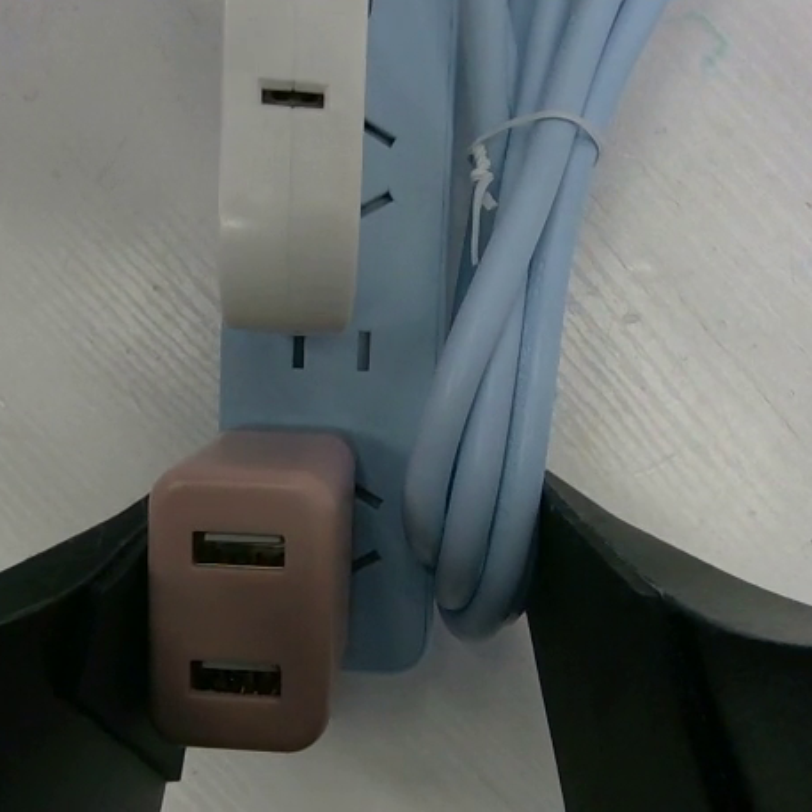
<question>A robot must accept the correct claim about distance to the camera. Which does it accept: the white adapter is nearer or the light blue power strip is nearer?</question>
<answer>the white adapter is nearer</answer>
<question>Looking from the bottom of the picture upward, is the white adapter seen later than the brown USB plug?</question>
<answer>yes</answer>
<question>If someone blew on the brown USB plug from the side facing away from the middle of the photo, which way would it drift in the image, left or right?</question>
<answer>right</answer>
<question>If y increases upward from the bottom of the image, is the y of the white adapter minus the y of the light blue power strip positive or negative?</question>
<answer>positive</answer>
<question>Which of the light blue power strip or the white adapter would a ball rolled straight from the camera at constant speed hit first, if aimed at each in turn?</question>
<answer>the white adapter</answer>
<question>If a level laser beam moves upward across the image from its bottom, which of the brown USB plug or the light blue power strip does it cross first?</question>
<answer>the brown USB plug</answer>
